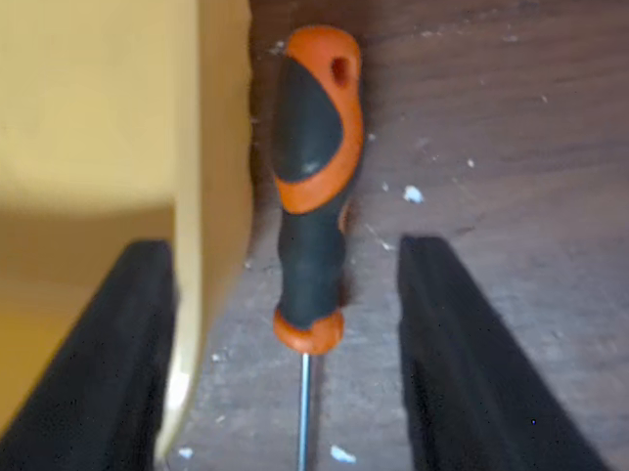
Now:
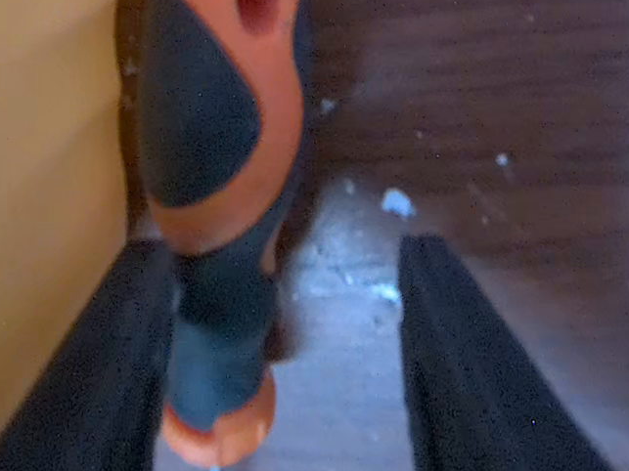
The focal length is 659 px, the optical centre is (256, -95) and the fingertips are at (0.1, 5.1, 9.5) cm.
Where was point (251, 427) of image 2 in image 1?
[333, 331]
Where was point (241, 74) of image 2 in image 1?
[333, 108]
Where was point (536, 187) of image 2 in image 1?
[489, 177]
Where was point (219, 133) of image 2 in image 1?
[321, 141]
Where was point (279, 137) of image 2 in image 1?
[351, 146]
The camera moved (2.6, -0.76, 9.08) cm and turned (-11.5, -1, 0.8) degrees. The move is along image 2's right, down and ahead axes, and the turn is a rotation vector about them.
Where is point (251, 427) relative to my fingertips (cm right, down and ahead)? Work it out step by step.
Match in image 1: (333, 331)
Lens distortion: small
Without the rotation = (333, 331) rotated by (11.5, 1, -0.8) degrees = (341, 163)
Shift in y = 163 − 427 = -264 px
Pixels from centre = 163 − (-95) = 258 px
Depth = (focal length × move down − pixels from centre × move ahead) ÷ shift = (659 × (-0.76) − 258 × 9.08) ÷ (-264) = (-500.84 − 2342.64) ÷ (-264) = -2843.48 ÷ (-264) = 10.8 cm
Right of the camera ≈ -0.1 cm
Down from the camera ≈ 8.0 cm
From the fingertips = (right, down, depth) − fingertips = (-0.1, 8.0, 10.8) − (0.1, 5.1, 9.5) = (-0.2, 2.9, 1.3) cm
Is that point where the fingertips would close? no
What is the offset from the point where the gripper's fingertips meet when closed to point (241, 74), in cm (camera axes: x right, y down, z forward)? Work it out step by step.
Match in image 1: (333, 108)
Lens distortion: small, but non-square pixels can throw off triangulation
Estimated depth ≈ 8.5 cm
Right of the camera ≈ -0.2 cm
Down from the camera ≈ 2.0 cm
From the fingertips = (right, down, depth) − fingertips = (-0.2, 2.0, 8.5) − (0.1, 5.1, 9.5) = (-0.3, -3.1, -1.0) cm
Is that point where the fingertips would close? no
